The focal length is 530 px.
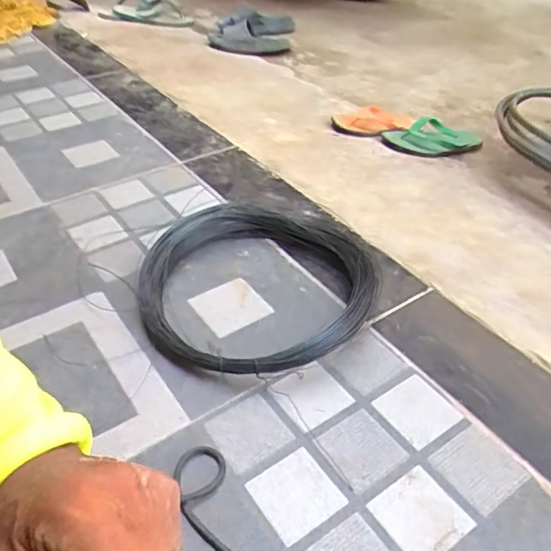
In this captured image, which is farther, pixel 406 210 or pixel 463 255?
pixel 406 210

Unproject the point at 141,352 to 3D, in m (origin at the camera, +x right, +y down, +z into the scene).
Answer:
(-0.156, 0.089, 0.618)

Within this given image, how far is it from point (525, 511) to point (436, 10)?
4.331ft

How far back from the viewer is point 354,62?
1364 millimetres

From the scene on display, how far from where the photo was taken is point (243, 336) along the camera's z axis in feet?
2.117

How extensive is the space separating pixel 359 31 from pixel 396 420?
1165 millimetres

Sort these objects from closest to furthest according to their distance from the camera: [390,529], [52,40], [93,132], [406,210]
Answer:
[390,529] < [406,210] < [93,132] < [52,40]

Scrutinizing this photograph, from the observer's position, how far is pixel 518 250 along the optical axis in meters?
0.813

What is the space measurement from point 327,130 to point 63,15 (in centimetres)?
85.7

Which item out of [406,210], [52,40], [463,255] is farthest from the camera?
[52,40]

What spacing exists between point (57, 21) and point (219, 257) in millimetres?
1028

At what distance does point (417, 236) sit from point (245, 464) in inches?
17.23

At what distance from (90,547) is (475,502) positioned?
0.394 metres

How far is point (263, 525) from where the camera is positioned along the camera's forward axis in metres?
0.475

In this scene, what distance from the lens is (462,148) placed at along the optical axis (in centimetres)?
106.7

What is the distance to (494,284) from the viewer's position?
2.354 ft

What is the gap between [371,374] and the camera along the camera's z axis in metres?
0.596

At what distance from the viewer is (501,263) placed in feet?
2.512

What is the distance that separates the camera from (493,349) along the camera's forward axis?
2.023ft

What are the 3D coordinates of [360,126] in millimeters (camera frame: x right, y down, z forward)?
(173, -306, 1094)

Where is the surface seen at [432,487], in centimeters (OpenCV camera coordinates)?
(14.7, 19.9, 50.1)

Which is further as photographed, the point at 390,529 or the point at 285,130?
the point at 285,130

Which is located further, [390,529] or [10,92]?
[10,92]
